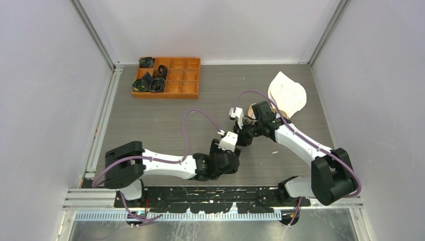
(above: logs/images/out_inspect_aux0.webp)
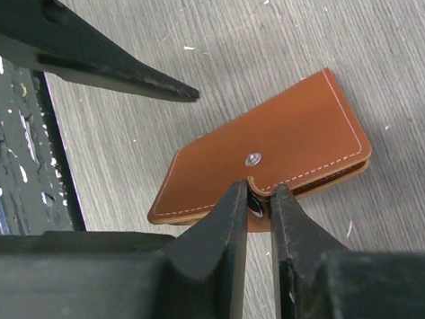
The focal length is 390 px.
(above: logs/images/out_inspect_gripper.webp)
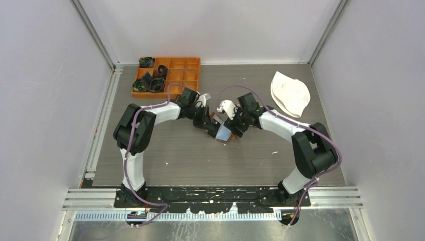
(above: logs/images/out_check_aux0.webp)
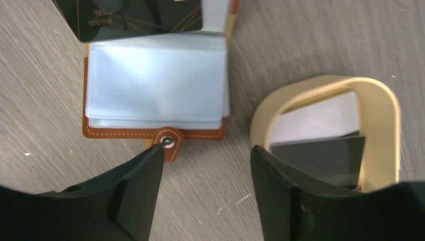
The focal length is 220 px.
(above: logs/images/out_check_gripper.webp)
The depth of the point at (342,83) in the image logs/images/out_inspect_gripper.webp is 21 cm.
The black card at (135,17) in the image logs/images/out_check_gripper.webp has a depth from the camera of 14 cm.
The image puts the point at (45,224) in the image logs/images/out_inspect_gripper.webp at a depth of 30 cm.
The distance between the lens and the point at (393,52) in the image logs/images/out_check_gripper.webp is 18 cm.
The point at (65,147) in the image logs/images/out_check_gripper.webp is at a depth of 17 cm.
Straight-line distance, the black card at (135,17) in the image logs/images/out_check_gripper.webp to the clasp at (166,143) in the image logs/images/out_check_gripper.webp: 9 cm.
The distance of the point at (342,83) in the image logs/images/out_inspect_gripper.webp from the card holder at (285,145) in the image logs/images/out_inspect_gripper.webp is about 6 cm.
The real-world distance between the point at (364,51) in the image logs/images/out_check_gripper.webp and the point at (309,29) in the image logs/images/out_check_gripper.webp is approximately 5 cm.
